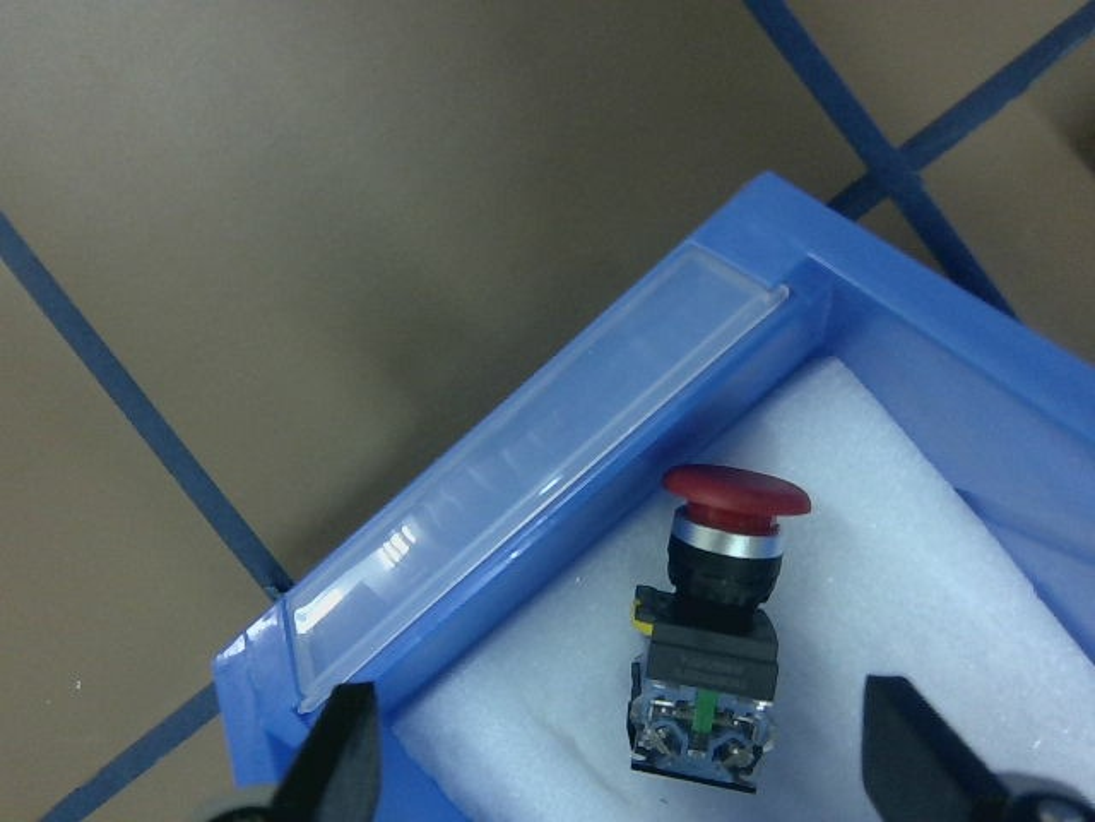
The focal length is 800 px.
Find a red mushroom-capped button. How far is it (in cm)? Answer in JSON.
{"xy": [736, 500], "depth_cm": 19.7}
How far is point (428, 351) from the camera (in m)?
0.263
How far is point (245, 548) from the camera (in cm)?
27.2
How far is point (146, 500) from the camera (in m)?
0.273
